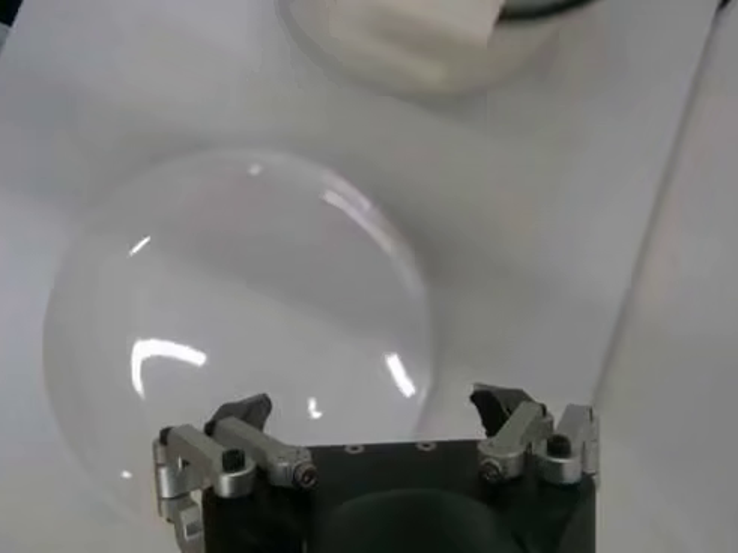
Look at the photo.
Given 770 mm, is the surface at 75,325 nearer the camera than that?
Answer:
yes
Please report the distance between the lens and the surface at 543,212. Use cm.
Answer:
47.8 cm
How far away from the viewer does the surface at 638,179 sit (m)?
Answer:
0.499 m
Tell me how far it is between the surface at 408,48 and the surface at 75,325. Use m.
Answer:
0.327 m
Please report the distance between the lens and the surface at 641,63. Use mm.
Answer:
505 mm
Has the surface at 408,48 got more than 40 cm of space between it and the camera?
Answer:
no
